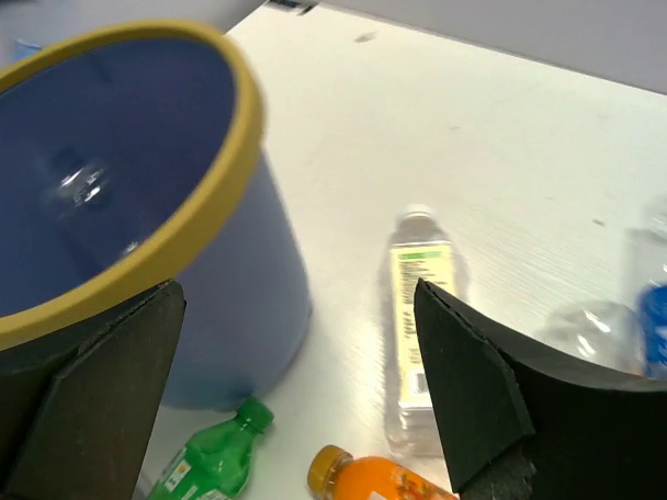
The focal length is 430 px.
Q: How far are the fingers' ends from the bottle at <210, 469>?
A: Estimated at 26.4 centimeters.
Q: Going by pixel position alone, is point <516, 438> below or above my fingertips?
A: In the photo, point <516, 438> is below the fingertips.
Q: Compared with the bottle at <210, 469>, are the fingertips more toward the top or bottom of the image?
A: The fingertips are closer to the top edge than the bottle at <210, 469>.
